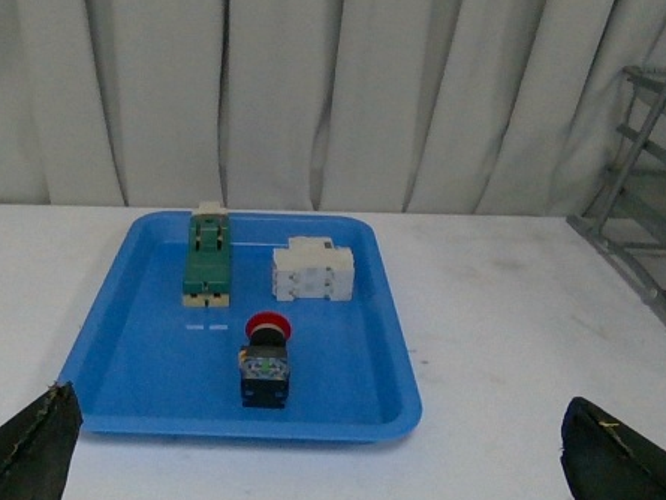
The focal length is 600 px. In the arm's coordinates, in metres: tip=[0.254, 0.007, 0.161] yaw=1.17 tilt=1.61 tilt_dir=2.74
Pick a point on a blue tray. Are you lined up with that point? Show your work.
Blue tray: at (392, 377)
Spot straight below the gripper: below the image
Gap right in the image: about 0.102 m
Gap up in the image: about 0.291 m
Image right, in the arm's axes = (cos(yaw), sin(yaw)) = (cos(1.17), sin(1.17)) = (0.390, 0.921)
Image up, in the arm's axes = (-sin(yaw), cos(yaw)) = (-0.921, 0.390)
Move = gap right * image right + gap up * image up = 0.102 * (0.390, 0.921) + 0.291 * (-0.921, 0.390) = (-0.228, 0.207) m
Target = tip + move = (0.254, 0.007) + (-0.228, 0.207) = (0.026, 0.214) m
Distance to move = sqrt((-0.228)^2 + 0.207^2) = 0.308 m
Lined up (within 0.02 m)? 0.308 >= 0.02, so no
